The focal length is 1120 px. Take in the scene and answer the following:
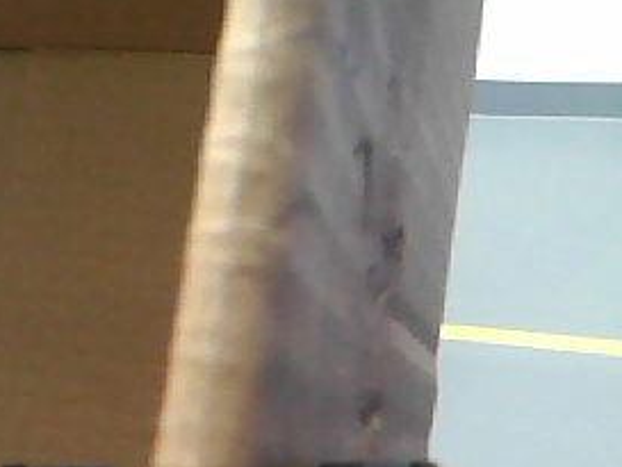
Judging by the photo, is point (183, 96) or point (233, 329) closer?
point (233, 329)

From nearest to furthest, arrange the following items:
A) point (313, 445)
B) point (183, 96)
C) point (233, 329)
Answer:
point (233, 329) < point (313, 445) < point (183, 96)

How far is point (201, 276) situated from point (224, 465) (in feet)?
0.049

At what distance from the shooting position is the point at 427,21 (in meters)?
0.167

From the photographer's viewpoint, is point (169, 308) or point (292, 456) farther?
point (169, 308)

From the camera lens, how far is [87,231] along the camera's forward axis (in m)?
0.350

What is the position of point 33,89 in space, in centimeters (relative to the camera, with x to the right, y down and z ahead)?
(-8.9, -4.6, 36.2)

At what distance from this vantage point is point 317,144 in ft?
0.330

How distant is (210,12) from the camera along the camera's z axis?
32.1cm

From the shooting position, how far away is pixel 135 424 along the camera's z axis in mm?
343

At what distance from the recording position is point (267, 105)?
92 mm

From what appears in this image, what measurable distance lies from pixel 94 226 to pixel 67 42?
0.057 meters

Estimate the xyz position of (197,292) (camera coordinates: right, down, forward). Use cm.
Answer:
(-0.9, 0.5, 9.0)

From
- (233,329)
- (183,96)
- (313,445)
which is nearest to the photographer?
(233,329)

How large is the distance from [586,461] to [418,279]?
1.601m

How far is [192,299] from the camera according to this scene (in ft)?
0.295

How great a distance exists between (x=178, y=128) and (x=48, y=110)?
0.046 meters

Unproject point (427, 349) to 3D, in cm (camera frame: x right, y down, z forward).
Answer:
(2.1, 2.1, 21.5)

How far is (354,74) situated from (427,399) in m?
0.119

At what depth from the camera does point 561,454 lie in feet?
5.671

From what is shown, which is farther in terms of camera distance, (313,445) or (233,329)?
(313,445)

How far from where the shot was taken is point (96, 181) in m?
0.355
